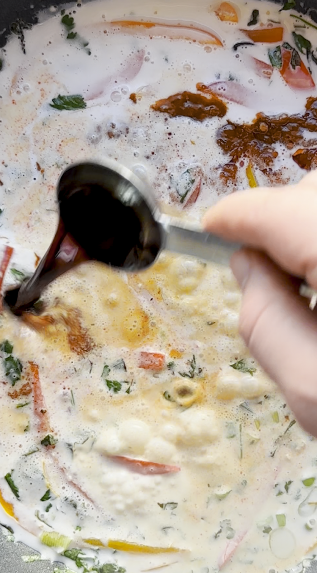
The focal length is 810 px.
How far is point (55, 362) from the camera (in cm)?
36.4
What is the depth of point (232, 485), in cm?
35.8
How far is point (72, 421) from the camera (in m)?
0.363
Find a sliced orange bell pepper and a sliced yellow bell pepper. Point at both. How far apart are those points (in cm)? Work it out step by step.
Sliced orange bell pepper: pixel (173, 28), depth: about 37.8 cm
Sliced yellow bell pepper: pixel (138, 548), depth: about 36.0 cm
Difference in the image plane: about 23.9 cm
Depth difference = 37.8 - 36.0 = 1.8 cm
Straight-line distance = sqrt(difference in the image plane^2 + depth difference^2) = sqrt(23.9^2 + 1.8^2) = 24.0 cm
